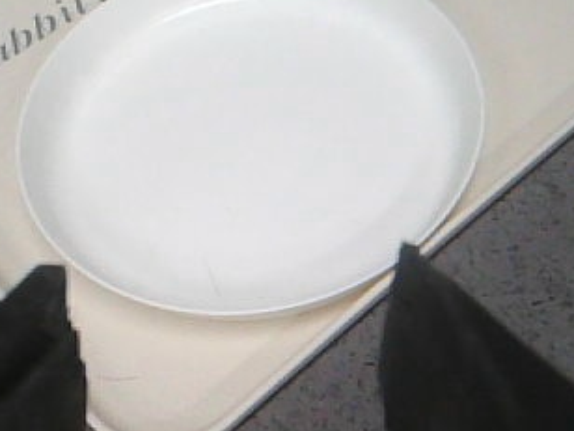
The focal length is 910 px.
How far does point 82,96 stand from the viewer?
0.39 m

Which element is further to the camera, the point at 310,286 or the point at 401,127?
the point at 401,127

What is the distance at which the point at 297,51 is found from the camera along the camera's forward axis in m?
0.39

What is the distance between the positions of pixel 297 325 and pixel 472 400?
0.760ft

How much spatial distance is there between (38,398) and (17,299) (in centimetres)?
1.3

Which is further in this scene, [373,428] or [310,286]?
[310,286]

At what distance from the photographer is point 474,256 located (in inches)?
13.27

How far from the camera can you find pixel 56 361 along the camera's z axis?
103 mm

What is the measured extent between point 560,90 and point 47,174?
8.20 inches

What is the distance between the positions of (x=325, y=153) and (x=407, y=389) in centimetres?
25.0

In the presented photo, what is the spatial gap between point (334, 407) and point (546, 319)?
3.09 inches

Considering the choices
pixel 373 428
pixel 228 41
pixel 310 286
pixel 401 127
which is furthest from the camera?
pixel 228 41

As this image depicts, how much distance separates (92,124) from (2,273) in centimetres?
7.4

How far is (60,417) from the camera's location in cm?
10.6

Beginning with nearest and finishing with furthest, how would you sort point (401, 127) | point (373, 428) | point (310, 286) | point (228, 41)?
point (373, 428)
point (310, 286)
point (401, 127)
point (228, 41)

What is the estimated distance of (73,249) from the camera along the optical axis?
1.114ft

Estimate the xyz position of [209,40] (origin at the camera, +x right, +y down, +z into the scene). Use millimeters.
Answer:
(-35, -78, 403)

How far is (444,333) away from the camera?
103 millimetres

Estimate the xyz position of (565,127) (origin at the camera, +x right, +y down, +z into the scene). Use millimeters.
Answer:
(106, -34, 354)

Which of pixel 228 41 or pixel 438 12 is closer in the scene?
pixel 438 12

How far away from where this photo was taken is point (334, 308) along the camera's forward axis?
1.073ft

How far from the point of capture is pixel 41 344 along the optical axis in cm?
10.1

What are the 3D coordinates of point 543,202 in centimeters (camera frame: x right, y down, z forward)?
(9.5, -0.5, 34.7)
